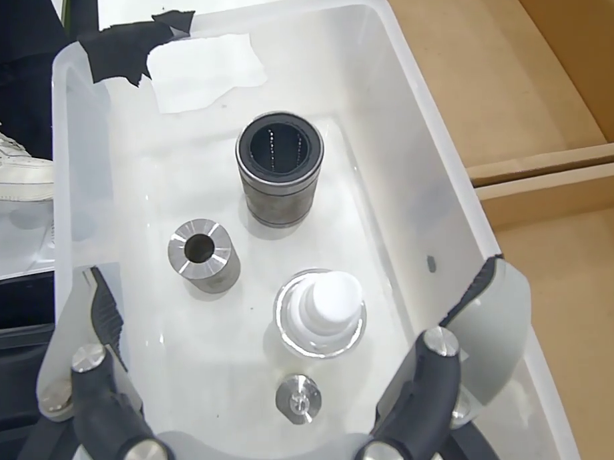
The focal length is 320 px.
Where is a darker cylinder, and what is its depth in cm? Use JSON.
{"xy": [279, 151], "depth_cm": 21.1}
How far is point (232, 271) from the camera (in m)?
0.21
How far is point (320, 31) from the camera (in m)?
0.20
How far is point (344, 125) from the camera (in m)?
0.27
